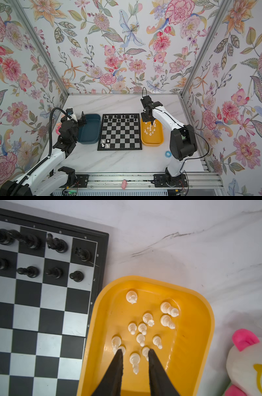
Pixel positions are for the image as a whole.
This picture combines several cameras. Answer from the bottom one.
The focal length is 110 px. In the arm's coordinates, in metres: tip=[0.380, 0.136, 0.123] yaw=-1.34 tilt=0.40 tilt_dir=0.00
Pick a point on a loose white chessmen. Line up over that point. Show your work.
Loose white chessmen: at (141, 339)
Spot straight below the gripper: (127, 317)
Gap right in the picture ≈ 0.023 m
Gap up in the picture ≈ -0.036 m
Picture right, in the arm's axes = (cos(yaw), sin(yaw)) = (cos(-1.34), sin(-1.34)) = (0.229, -0.973)
Picture up, in the arm's axes = (-sin(yaw), cos(yaw)) = (0.973, 0.229)
Move = gap right × picture right + gap up × picture up = 0.023 × (0.229, -0.973) + (-0.036) × (0.973, 0.229) = (-0.030, -0.031) m
Target = tip + move = (0.380, 0.136) + (-0.030, -0.031) = (0.350, 0.105) m
Length of the move = √((-0.030)² + (-0.031)²) = 0.043 m
Lined up before moving (within 0.02 m)? 0.043 ≥ 0.02, so no
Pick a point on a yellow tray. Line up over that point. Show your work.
Yellow tray: at (201, 335)
Spot straight below the gripper: (127, 317)
Gap right in the picture ≈ 0.107 m
Gap up in the picture ≈ -0.016 m
Picture right, in the arm's axes = (cos(yaw), sin(yaw)) = (cos(-1.34), sin(-1.34)) = (0.229, -0.973)
Picture up, in the arm's axes = (-sin(yaw), cos(yaw)) = (0.973, 0.229)
Move = gap right × picture right + gap up × picture up = 0.107 × (0.229, -0.973) + (-0.016) × (0.973, 0.229) = (0.009, -0.108) m
Target = tip + move = (0.380, 0.136) + (0.009, -0.108) = (0.389, 0.028) m
Length of the move = √(0.009² + (-0.108)²) = 0.108 m
Lined up before moving (within 0.02 m)? 0.108 ≥ 0.02, so no
